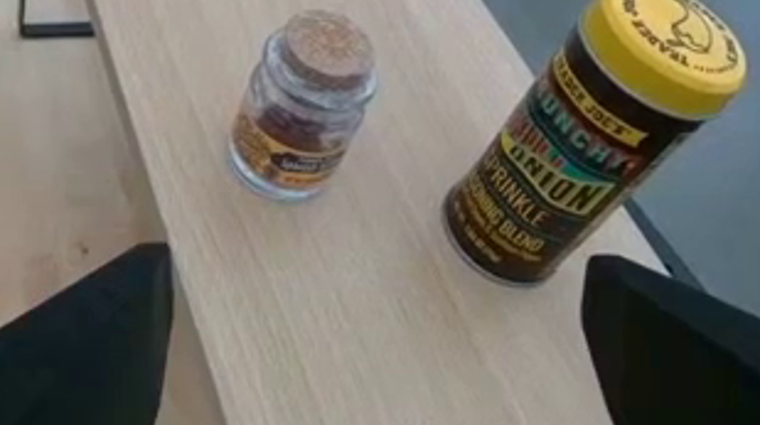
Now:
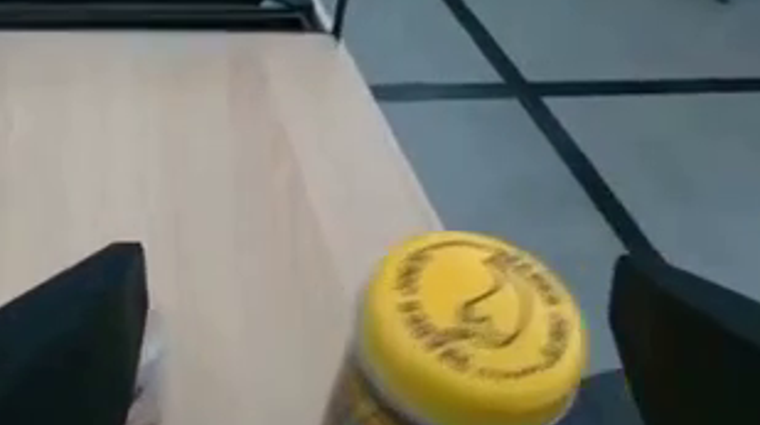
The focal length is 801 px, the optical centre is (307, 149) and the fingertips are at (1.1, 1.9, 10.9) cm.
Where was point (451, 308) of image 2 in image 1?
[666, 26]
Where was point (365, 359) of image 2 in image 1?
[598, 62]
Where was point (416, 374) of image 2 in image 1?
[654, 68]
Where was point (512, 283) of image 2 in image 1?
[694, 14]
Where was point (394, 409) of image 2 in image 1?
[626, 96]
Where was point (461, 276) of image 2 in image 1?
[663, 7]
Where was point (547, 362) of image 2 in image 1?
[731, 65]
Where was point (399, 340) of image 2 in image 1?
[641, 44]
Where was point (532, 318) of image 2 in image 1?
[714, 36]
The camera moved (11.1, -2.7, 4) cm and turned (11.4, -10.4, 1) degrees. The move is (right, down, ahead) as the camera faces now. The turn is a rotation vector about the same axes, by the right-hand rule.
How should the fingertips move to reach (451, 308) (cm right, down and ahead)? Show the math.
Match in image 1: (666, 26)
Lens distortion: small
Corrected for the turn = (666, 26) rotated by (-11.4, 10.4, -1) degrees = (852, 174)
Parallax in x = 852 − 451 = 401 px
Pixels from centre = 852 − 307 = 545 px
Depth = (focal length × move right − pixels from centre × move ahead) ÷ parallax = (801 × 11.1 − 545 × 4) ÷ 401 = (8891.1 − 2180) ÷ 401 = 6711.1 ÷ 401 = 16.7 cm
Right of the camera = (x − centre x) × depth ÷ focal length = (451 − 307) × 16.7 ÷ 801 = 3.0 cm
Down from the camera = (y − centre y) × depth ÷ focal length = (308 − 149) × 16.7 ÷ 801 = 3.3 cm
Offset = (right, down, depth) − fingertips = (3.0, 3.3, 16.7) − (1.1, 1.9, 10.9) = (1.9, 1.4, 5.8) cm
Between the fingers? no
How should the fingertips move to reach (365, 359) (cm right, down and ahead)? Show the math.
Match in image 1: (598, 62)
Lens distortion: small
Corrected for the turn = (598, 62) rotated by (-11.4, 10.4, -1) degrees = (775, 215)
Parallax in x = 775 − 365 = 410 px
Pixels from centre = 775 − 307 = 468 px
Depth = (focal length × move right − pixels from centre × move ahead) ÷ parallax = (801 × 11.1 − 468 × 4) ÷ 410 = (8891.1 − 1872) ÷ 410 = 7019.1 ÷ 410 = 17.1 cm
Right of the camera = (x − centre x) × depth ÷ focal length = (365 − 307) × 17.1 ÷ 801 = 1.2 cm
Down from the camera = (y − centre y) × depth ÷ focal length = (359 − 149) × 17.1 ÷ 801 = 4.5 cm
Offset = (right, down, depth) − fingertips = (1.2, 4.5, 17.1) − (1.1, 1.9, 10.9) = (0.1, 2.6, 6.2) cm
Between the fingers? no
